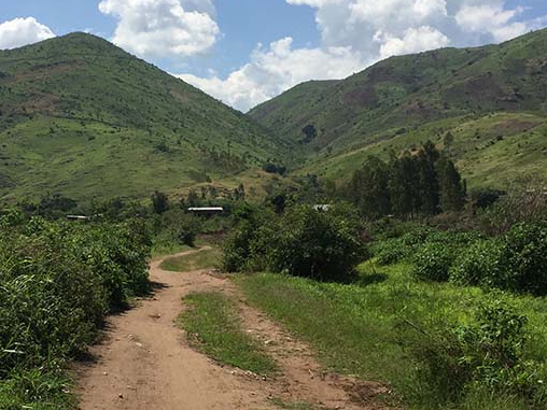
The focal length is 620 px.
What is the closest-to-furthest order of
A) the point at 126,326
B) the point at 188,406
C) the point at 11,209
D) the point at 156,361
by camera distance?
the point at 188,406, the point at 156,361, the point at 126,326, the point at 11,209

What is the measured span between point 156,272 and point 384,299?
17.8 metres

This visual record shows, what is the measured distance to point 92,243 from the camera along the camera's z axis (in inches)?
835

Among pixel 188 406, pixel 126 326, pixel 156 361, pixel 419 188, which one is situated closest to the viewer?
pixel 188 406

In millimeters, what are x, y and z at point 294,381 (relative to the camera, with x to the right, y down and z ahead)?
(341, 3135, 11070)

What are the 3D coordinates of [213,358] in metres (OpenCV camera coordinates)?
(-1.24, 3.16, 12.55)

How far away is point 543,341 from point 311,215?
1710cm

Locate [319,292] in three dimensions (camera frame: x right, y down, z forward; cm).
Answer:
(158, 319, 2294)

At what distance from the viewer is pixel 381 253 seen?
32955mm

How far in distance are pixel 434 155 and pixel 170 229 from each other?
111 ft

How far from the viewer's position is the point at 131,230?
29321mm

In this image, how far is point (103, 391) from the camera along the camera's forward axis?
9.84 metres

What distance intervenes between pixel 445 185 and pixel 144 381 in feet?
222

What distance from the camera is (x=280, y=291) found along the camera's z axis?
22.7 m

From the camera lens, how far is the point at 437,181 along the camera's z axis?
77.4 m

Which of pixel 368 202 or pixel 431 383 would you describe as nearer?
pixel 431 383

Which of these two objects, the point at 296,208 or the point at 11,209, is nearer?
the point at 11,209

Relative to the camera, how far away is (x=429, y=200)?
248ft

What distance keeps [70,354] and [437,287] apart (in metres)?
14.5

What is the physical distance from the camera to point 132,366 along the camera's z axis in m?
11.7

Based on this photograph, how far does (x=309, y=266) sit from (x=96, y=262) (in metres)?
12.9

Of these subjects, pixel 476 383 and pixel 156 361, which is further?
pixel 156 361

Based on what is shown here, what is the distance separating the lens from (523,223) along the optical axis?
22045 mm
